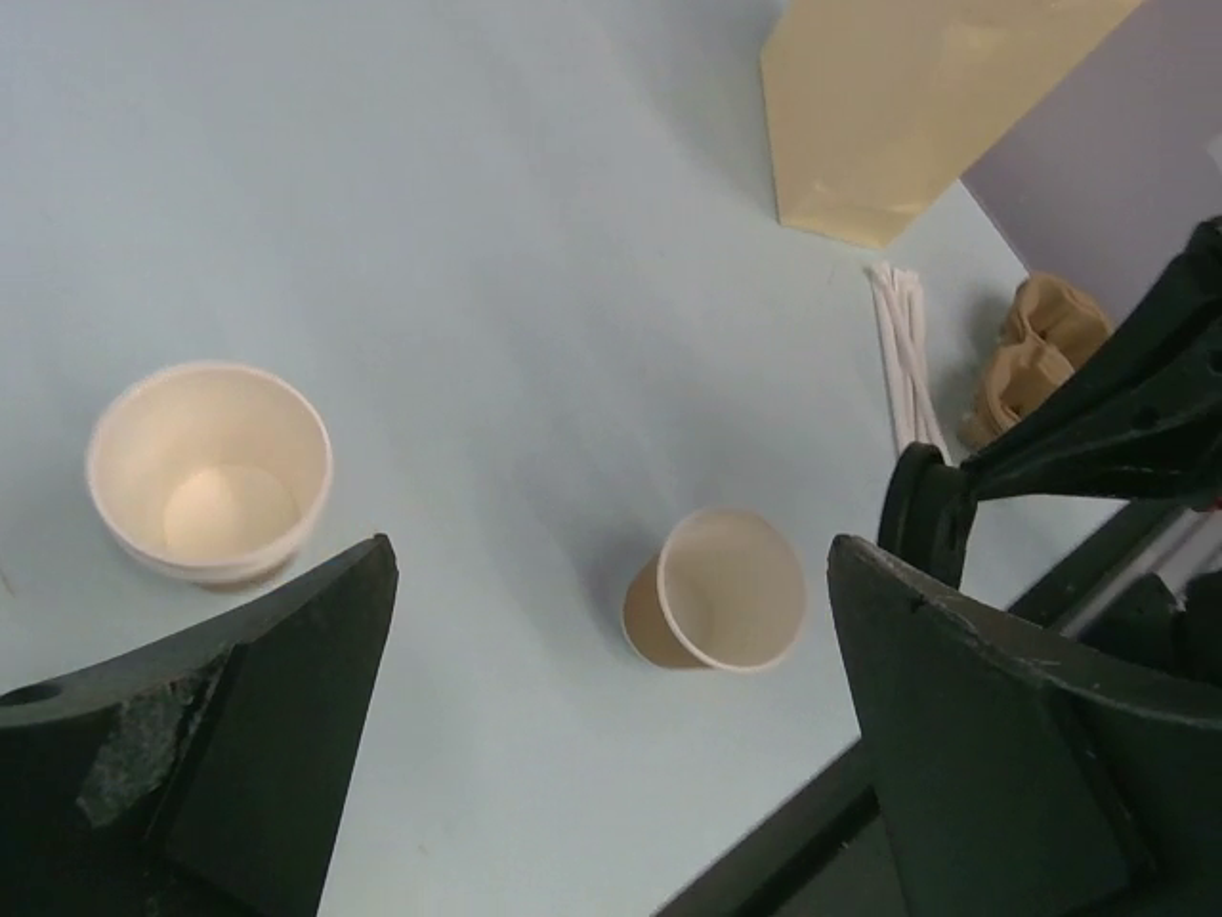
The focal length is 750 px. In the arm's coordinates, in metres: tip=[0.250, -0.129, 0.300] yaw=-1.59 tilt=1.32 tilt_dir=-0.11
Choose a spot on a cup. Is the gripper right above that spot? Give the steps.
Cup: pixel (210, 457)
Where the gripper would land: (435, 709)
Offset right in the image ≈ -0.125 m
Offset up in the image ≈ 0.112 m
Image right, in the arm's axes = (cos(yaw), sin(yaw)) = (cos(-1.59), sin(-1.59)) = (-0.019, -1.000)
Image up, in the arm's axes = (-sin(yaw), cos(yaw)) = (1.000, -0.019)
Move = offset right * image right + offset up * image up = -0.125 * (-0.019, -1.000) + 0.112 * (1.000, -0.019) = (0.114, 0.123) m
New position = tip + move = (0.250, -0.129) + (0.114, 0.123) = (0.364, -0.006) m
Length of the move = sqrt(0.114^2 + 0.123^2) = 0.168 m
Lined up (within 0.02 m)? 0.168 >= 0.02, so no
